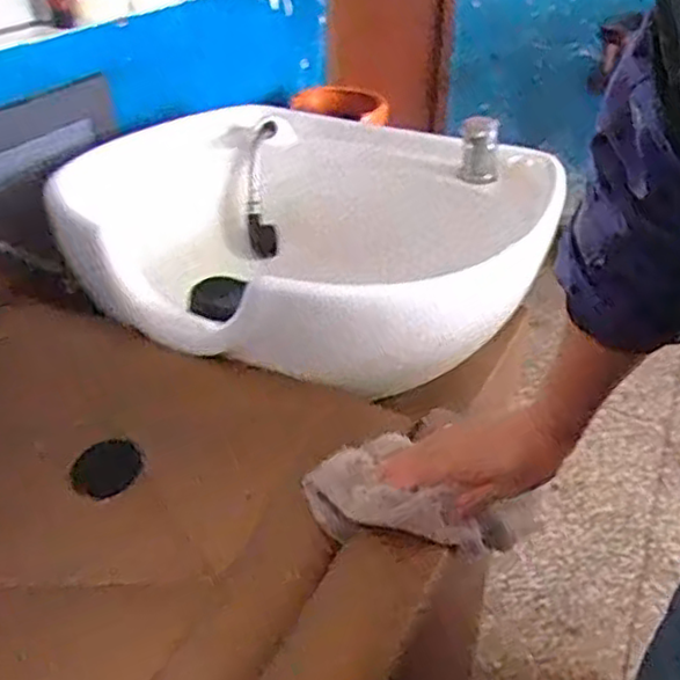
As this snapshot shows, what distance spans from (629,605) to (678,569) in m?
0.146

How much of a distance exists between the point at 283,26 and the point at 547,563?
1.132m

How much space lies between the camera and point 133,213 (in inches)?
42.86

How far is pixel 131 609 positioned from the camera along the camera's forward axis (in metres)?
0.616

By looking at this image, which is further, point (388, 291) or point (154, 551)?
point (388, 291)

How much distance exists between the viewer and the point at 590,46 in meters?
2.156

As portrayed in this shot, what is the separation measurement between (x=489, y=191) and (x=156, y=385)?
0.522 m

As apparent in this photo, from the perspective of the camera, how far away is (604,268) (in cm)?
42.8

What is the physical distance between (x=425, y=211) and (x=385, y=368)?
37.6 centimetres

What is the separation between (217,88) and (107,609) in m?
1.016

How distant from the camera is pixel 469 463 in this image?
1.922 ft

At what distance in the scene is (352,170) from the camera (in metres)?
1.139

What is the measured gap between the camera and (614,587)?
1.365 meters

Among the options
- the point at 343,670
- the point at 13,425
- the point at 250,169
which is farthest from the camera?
the point at 250,169

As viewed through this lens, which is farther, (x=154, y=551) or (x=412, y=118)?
(x=412, y=118)

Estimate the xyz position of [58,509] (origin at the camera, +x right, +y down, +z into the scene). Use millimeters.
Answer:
(-239, 143, 672)

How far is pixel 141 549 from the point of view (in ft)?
2.113

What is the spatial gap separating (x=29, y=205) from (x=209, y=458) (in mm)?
469

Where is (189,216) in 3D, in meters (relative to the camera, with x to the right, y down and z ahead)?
(-0.225, -0.187, 1.153)

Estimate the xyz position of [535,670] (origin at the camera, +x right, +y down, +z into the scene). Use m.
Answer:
(0.307, 0.514, 1.232)

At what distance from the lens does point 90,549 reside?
2.119 ft

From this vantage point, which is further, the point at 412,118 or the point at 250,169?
the point at 412,118

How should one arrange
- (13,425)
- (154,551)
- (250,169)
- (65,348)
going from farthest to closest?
(250,169) > (65,348) > (13,425) > (154,551)
